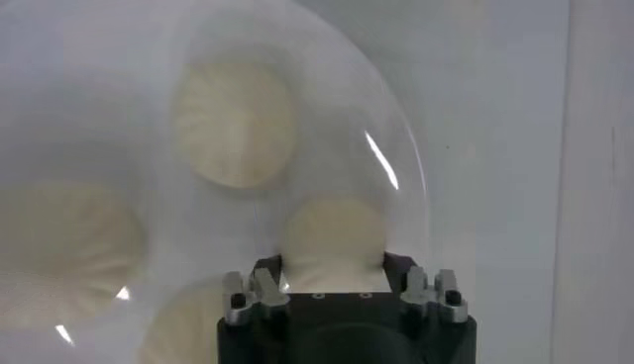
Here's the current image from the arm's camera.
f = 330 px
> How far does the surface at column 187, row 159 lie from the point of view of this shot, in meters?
The depth is 0.213 m.
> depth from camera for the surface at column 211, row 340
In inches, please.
Close to 9.3 in.
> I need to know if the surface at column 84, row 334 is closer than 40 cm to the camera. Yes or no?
yes
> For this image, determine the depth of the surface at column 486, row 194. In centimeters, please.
30.2 cm or so.
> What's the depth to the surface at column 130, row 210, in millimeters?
202 mm.
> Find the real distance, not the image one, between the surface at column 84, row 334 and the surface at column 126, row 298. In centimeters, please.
3.0 cm or so.
